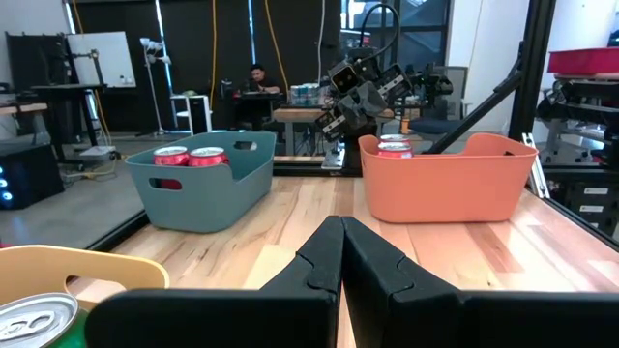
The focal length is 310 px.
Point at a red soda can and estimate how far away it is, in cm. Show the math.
Pixel: (397, 150)
Edge pixels: (379, 150), (411, 150)
Size in pixels = 411 − 379 = 32 px
Physical size ≈ 5.3 cm
Depth = focal length × physical size / size in pixels = 310 × 5.3 / 32 = 51.3 cm
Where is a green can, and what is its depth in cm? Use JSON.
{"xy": [42, 318], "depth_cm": 22.5}
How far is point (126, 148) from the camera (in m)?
4.460
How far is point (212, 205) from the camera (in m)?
0.494
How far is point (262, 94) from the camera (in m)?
3.543
